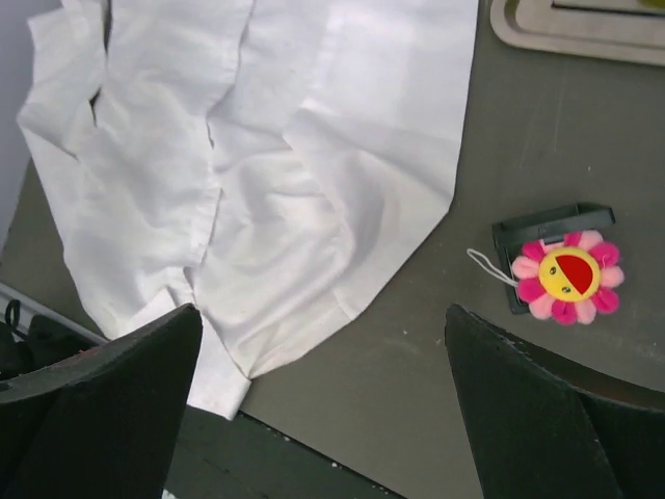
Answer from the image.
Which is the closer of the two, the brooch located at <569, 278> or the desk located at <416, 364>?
the brooch
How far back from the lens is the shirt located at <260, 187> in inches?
16.3 inches
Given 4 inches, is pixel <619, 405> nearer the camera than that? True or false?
true
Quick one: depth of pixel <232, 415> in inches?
16.1 inches
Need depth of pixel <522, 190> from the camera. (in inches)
13.1 inches
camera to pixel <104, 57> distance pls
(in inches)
22.6 inches
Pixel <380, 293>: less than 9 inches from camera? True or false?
false
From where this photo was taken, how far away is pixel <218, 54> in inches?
19.1 inches
